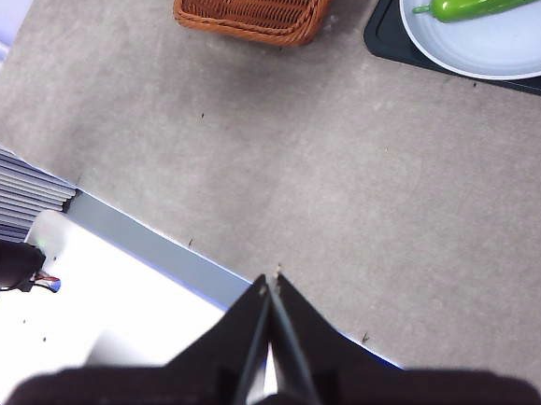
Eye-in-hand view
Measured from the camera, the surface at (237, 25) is 440 mm away.
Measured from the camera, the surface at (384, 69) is 425 mm away.
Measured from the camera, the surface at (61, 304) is 553 mm away.
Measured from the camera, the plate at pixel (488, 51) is 378 mm away.
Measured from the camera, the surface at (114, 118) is 591 mm away.
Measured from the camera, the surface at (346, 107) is 433 mm away.
